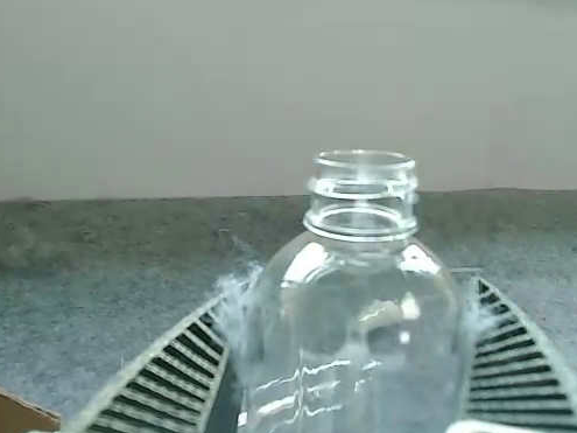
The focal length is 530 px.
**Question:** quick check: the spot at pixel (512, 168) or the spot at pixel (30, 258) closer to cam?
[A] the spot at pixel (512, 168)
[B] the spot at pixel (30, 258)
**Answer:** [B] the spot at pixel (30, 258)

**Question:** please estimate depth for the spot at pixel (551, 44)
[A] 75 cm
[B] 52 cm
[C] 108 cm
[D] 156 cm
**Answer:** [B] 52 cm

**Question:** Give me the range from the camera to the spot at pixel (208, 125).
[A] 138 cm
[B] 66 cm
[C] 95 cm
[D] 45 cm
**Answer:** [D] 45 cm

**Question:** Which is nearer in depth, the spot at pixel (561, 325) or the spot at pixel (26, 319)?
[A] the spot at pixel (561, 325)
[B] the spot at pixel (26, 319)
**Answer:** [B] the spot at pixel (26, 319)

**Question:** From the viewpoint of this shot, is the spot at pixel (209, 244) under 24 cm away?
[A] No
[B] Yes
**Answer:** [A] No

